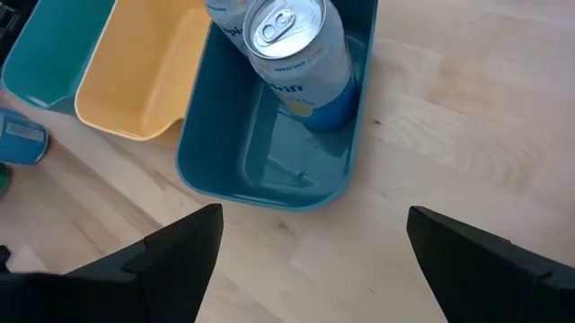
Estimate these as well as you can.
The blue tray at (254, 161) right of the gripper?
No
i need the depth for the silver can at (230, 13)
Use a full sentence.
The image puts the silver can at (230, 13) at a depth of 20.8 cm.
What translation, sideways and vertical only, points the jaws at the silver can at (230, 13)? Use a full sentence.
The planar move that aligns the end effector with the silver can at (230, 13) is 5.2 cm left and 8.4 cm up.
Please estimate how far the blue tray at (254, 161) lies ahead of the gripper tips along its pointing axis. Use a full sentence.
The approach-axis offset between the TCP and the blue tray at (254, 161) is 18.6 cm.
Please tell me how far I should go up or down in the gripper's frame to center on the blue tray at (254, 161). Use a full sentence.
The TCP, moving up or down in the gripper frame to center on the blue tray at (254, 161), needs to go 4.7 cm down.
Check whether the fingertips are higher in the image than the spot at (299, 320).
Yes.
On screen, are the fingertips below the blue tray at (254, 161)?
Yes.
